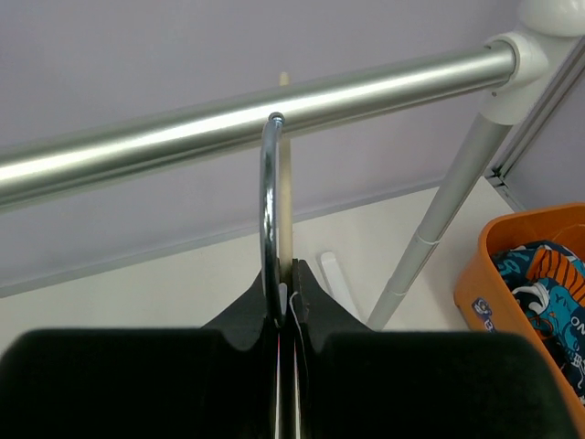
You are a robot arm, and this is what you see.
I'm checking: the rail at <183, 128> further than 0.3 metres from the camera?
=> No.
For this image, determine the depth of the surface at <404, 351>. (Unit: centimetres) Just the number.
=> 3.2
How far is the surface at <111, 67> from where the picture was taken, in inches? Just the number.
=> 16.2
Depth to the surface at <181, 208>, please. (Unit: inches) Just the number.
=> 25.2
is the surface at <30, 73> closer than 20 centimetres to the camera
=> No.
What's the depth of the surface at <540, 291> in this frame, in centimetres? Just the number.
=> 47.5
